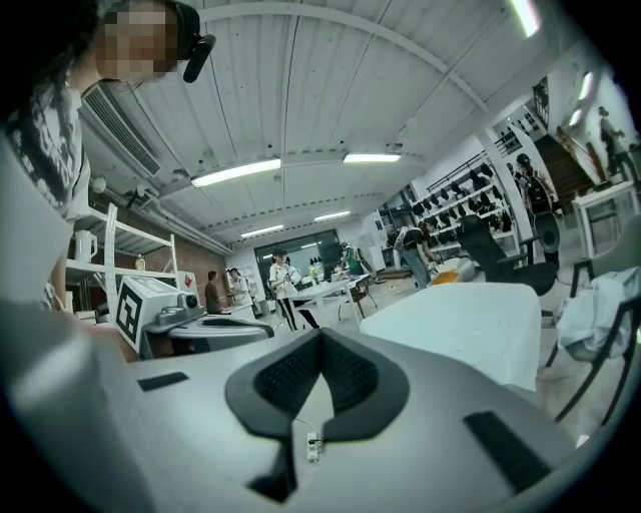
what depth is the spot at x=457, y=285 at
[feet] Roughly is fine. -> about 2 ft
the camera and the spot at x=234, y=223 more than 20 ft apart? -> no
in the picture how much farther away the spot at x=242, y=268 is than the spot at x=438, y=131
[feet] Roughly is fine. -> about 8 ft
